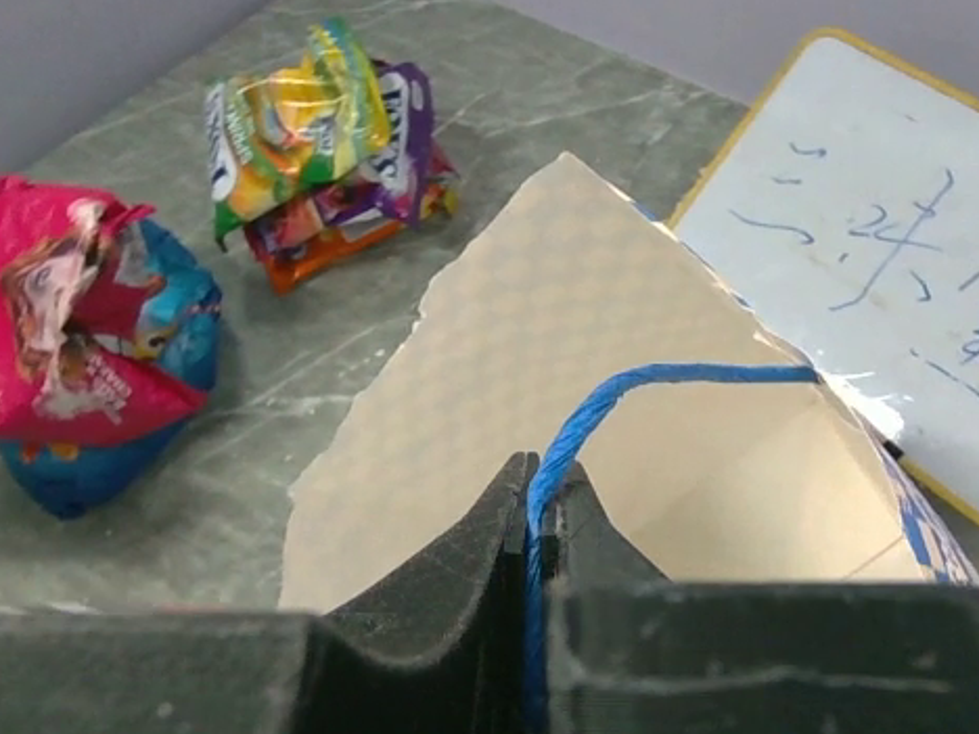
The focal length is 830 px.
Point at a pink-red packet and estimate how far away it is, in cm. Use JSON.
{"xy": [21, 285], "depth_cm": 45.5}
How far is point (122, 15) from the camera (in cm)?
75.6
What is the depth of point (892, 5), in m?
0.59
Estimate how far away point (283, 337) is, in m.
0.60
